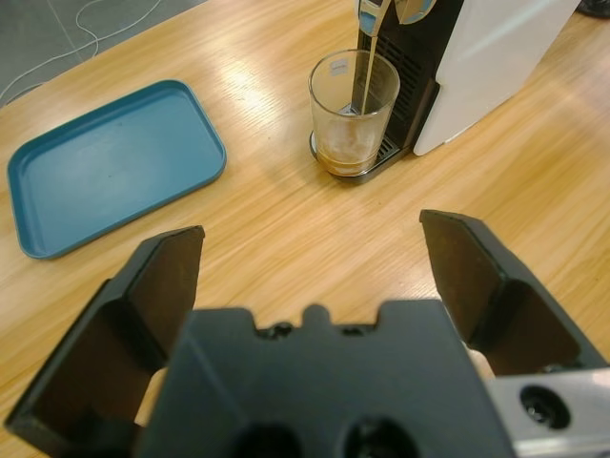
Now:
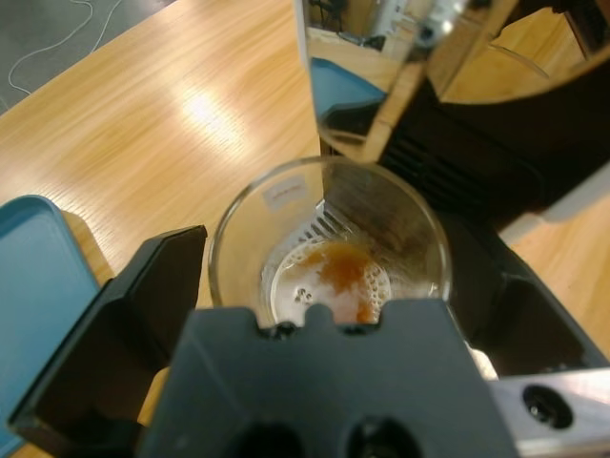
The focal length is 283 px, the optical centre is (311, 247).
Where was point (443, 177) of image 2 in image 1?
[404, 64]
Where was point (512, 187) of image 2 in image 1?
[424, 63]
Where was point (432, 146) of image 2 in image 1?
[399, 47]
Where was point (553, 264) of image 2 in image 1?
[478, 160]
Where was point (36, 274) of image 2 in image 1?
[176, 124]
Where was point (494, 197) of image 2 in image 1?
[420, 70]
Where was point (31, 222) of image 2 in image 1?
[172, 97]
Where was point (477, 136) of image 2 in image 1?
[412, 40]
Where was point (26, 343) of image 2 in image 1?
[170, 157]
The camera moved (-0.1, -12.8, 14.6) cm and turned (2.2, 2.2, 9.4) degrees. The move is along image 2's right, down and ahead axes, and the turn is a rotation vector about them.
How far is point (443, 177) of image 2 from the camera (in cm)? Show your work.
In image 1: (404, 64)
Lens distortion: small
Without the rotation = (404, 64) rotated by (-2.2, -2.2, -9.4) degrees = (361, 69)
Disparity in y = 69 - 177 = -108 px
Pixels from centre = 69 - 247 = -178 px
Depth = (focal length * move down - pixels from centre * move ahead) / disparity = (283 * (-12.8) - (-178) * 14.6) / (-108) = (-3622.4 - (-2598.8)) / (-108) = -1023.6 / (-108) = 9.5 cm
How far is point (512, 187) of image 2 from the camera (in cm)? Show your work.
In image 1: (424, 63)
Lens distortion: small
Without the rotation = (424, 63) rotated by (-2.2, -2.2, -9.4) degrees = (380, 66)
Disparity in x = 380 - 512 = -132 px
Pixels from centre = 380 - 311 = 69 px
Depth = (focal length * move right - pixels from centre * move ahead) / disparity = (283 * (-0.1) - 69 * 14.6) / (-132) = (-28.3 - 1007.4) / (-132) = -1035.7 / (-132) = 7.8 cm
